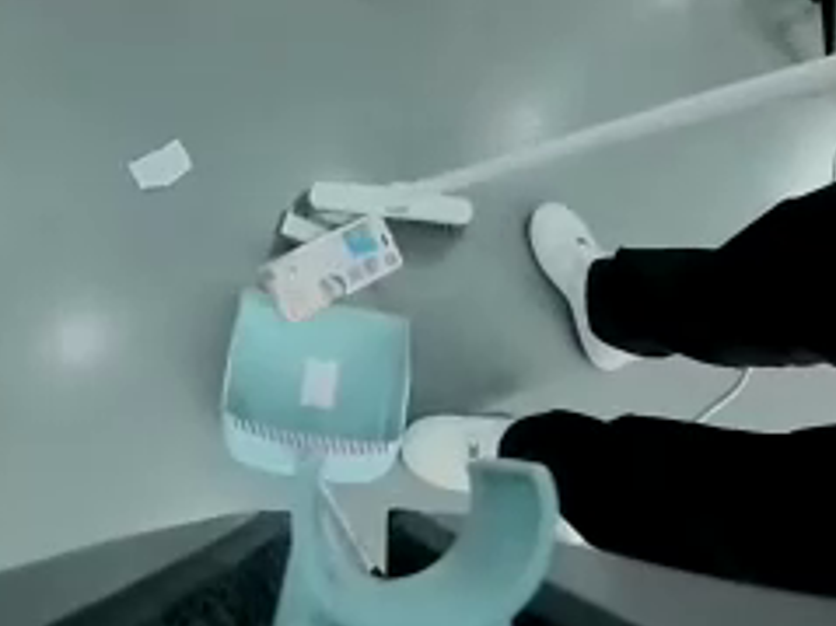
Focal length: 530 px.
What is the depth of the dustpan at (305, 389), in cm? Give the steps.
Actual size ≈ 25.7 cm
Opposite edges: (224, 376), (404, 405)
Apparent size = √((404 − 224)² + (405 − 376)²) = 182 px
Distance from the camera = focal length × actual size / apparent size = 530 × 25.7 / 182 = 74.8 cm
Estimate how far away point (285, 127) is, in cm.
84.7
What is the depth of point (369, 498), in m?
0.713
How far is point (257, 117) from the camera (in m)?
0.845
